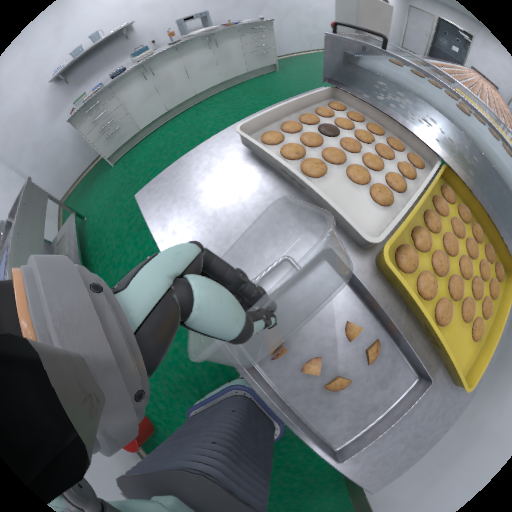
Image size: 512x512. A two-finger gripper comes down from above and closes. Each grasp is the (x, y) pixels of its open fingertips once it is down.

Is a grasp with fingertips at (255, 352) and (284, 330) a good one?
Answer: No

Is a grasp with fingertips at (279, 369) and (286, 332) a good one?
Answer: Yes

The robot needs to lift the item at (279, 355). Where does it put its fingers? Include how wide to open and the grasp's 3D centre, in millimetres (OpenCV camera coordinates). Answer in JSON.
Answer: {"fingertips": [[264, 363], [294, 341]], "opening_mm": 66, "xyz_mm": [41, 169, 312]}

